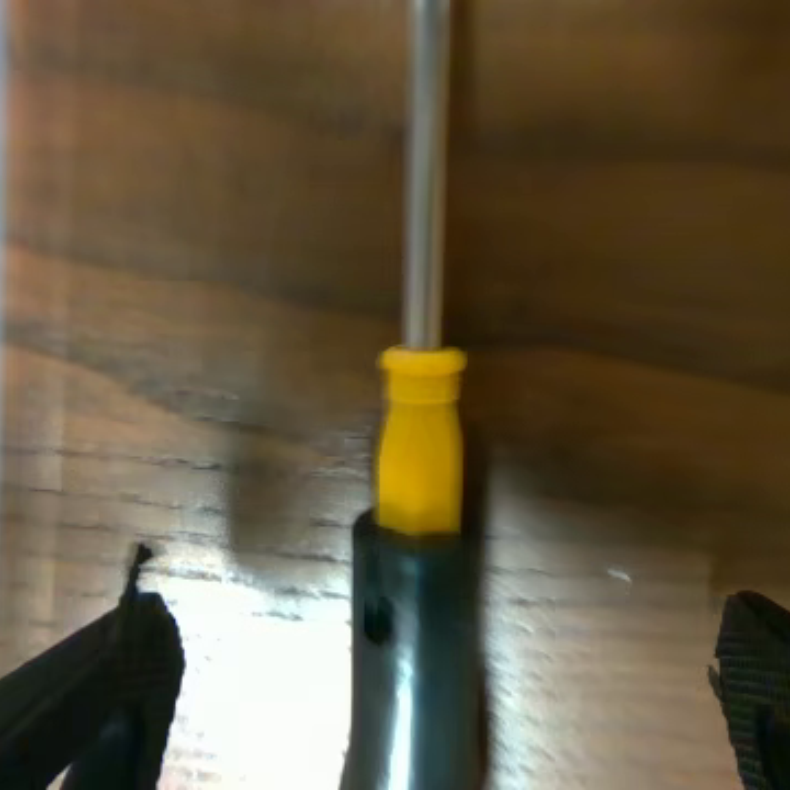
Forward gap along the gripper's axis between gripper tips and the screwdriver?
0.4 in
Given the wrist camera frame, should the end effector be moved up or down to point directly at the screwdriver?
Up
